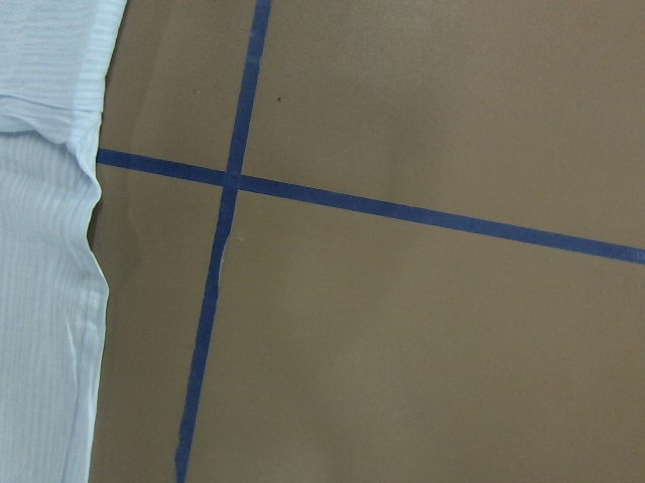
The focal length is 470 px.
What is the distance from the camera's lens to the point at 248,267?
0.308 meters

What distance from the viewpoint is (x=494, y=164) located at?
310 mm

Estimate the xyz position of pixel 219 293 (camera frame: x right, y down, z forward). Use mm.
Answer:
(-69, 35, 308)

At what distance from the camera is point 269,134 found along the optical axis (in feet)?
0.993

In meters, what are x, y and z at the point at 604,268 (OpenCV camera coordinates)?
(0.192, 0.019, 0.318)

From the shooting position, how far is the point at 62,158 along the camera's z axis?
11.51 inches

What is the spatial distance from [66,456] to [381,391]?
215 millimetres

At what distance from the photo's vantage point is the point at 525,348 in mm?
320

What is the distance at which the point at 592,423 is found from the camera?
326 mm

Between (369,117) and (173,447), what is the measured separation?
0.256 meters

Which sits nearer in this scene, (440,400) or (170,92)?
(170,92)

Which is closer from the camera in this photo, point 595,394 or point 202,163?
point 202,163

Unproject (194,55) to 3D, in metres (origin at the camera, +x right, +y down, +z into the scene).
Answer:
(-0.083, -0.118, 0.297)

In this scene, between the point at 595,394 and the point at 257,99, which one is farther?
the point at 595,394

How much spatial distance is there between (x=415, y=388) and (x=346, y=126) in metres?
0.183

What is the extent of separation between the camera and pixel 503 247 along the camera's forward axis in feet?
1.030

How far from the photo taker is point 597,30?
306mm

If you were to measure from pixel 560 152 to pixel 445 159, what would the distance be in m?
0.078

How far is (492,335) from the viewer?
1.043 ft

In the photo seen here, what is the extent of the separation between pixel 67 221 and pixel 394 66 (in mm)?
229

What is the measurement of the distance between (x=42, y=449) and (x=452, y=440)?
0.907 feet
